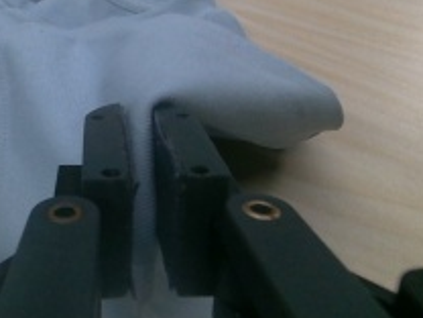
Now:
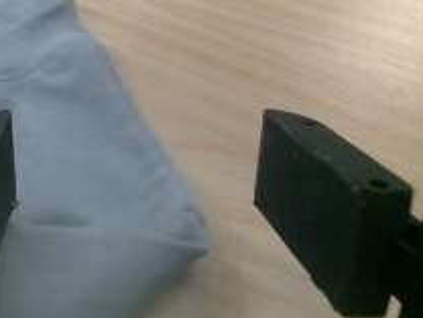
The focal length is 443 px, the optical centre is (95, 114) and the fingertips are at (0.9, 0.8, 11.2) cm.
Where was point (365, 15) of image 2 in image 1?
out of view
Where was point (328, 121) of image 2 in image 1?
[402, 115]
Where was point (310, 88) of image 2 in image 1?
[386, 89]
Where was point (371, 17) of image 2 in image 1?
out of view
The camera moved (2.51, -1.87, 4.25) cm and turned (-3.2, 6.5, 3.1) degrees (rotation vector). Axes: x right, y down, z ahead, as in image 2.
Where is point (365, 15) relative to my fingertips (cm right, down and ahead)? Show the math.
In image 1: out of view, so can't triangulate
Estimated depth ~ 17.8 cm
Right of the camera = (x - centre x) * depth / focal length = (365 - 95) * 17.8 / 443 = 10.8 cm
Down from the camera = (y - centre y) * depth / focal length = (15 - 114) * 17.8 / 443 = -4.0 cm
From the fingertips = (right, down, depth) - fingertips = (10.8, -4.0, 17.8) - (0.9, 0.8, 11.2) = (9.9, -4.8, 6.6) cm
Between the fingers? no
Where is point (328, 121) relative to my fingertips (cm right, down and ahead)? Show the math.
In image 1: (402, 115)
Lens distortion: small
Without the rotation = (402, 115) rotated by (3.2, -6.5, -3.1) degrees = (332, 77)
Disparity in y = 77 - 121 = -44 px
Pixels from centre = 77 - 114 = -37 px
Depth = (focal length * move down - pixels from centre * move ahead) / disparity = (443 * (-1.87) - (-37) * 4.25) / (-44) = (-828.41 - (-157.25)) / (-44) = -671.16 / (-44) = 15.3 cm
Right of the camera = (x - centre x) * depth / focal length = (328 - 95) * 15.3 / 443 = 8.0 cm
Down from the camera = (y - centre y) * depth / focal length = (121 - 114) * 15.3 / 443 = 0.2 cm
From the fingertips = (right, down, depth) - fingertips = (8.0, 0.2, 15.3) - (0.9, 0.8, 11.2) = (7.1, -0.6, 4.1) cm
Between the fingers? no
